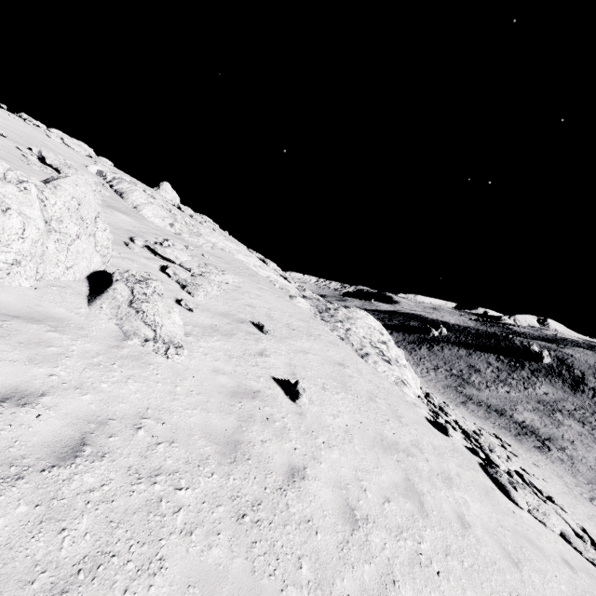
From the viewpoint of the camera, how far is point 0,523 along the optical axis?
8.95ft

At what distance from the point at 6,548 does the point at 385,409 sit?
9.59 meters

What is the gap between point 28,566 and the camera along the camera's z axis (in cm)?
256

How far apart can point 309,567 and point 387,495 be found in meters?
2.75

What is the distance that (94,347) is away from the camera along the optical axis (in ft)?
17.9

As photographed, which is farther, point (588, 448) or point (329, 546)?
point (588, 448)

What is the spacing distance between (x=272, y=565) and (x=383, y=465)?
13.4 ft

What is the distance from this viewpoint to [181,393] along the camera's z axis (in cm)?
557

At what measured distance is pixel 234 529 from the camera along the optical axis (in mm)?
3734

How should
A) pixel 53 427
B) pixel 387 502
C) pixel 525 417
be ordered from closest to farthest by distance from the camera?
pixel 53 427 < pixel 387 502 < pixel 525 417

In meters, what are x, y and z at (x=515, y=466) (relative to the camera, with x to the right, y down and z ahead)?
(14.17, 10.96, 19.42)

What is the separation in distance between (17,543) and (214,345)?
5.35 m

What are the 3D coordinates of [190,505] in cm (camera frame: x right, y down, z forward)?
(-135, 260, 373)

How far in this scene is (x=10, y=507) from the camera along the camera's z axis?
9.42 feet

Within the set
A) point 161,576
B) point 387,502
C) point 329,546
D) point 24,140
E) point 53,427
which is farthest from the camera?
point 24,140

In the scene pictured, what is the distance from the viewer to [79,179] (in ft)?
26.0

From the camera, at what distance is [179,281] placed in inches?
421

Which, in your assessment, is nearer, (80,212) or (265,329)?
(80,212)

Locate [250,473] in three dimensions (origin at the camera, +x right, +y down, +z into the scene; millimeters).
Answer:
(-738, 2754, 4676)

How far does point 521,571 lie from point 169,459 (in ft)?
24.3

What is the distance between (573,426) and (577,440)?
617cm

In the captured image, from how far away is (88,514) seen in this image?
3123 mm
